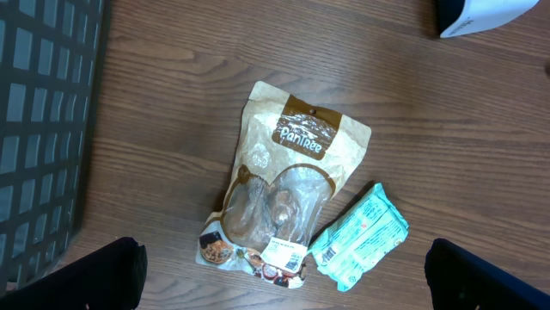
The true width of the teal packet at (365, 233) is 7.4 cm.
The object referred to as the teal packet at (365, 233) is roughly 12.2 cm long.
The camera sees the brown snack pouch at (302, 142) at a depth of 33.3 cm.
